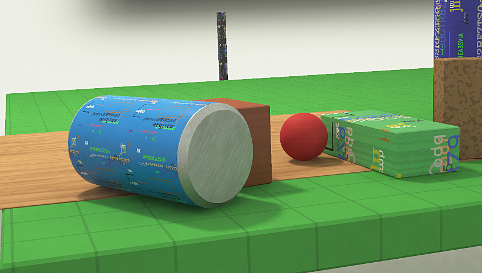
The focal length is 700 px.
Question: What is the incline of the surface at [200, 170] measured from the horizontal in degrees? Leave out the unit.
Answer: 90

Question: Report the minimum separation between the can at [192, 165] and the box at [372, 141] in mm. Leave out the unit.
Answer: 110

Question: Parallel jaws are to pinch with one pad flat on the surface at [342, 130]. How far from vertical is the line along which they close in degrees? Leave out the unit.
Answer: 90

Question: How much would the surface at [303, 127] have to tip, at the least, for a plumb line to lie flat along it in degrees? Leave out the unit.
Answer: 31

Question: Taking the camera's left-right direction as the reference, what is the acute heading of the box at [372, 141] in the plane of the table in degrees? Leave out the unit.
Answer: 70

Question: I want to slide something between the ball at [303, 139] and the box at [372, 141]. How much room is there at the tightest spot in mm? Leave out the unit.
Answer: 9

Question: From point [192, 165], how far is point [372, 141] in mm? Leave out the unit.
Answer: 172

